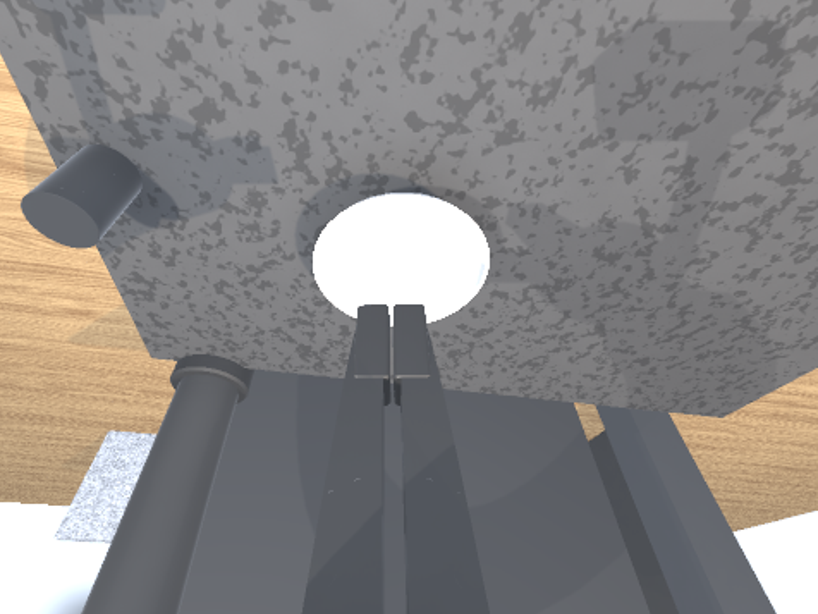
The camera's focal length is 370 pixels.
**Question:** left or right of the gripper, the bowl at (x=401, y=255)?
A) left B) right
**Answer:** B)

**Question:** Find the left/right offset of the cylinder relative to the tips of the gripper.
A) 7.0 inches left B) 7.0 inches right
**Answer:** A)

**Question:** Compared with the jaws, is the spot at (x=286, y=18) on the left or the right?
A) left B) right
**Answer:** A)

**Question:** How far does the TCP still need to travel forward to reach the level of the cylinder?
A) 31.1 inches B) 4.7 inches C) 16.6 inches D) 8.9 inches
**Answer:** B)

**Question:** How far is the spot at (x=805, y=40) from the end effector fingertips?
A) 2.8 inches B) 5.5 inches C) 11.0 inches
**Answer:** C)

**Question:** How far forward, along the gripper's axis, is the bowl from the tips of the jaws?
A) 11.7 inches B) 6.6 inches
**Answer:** B)

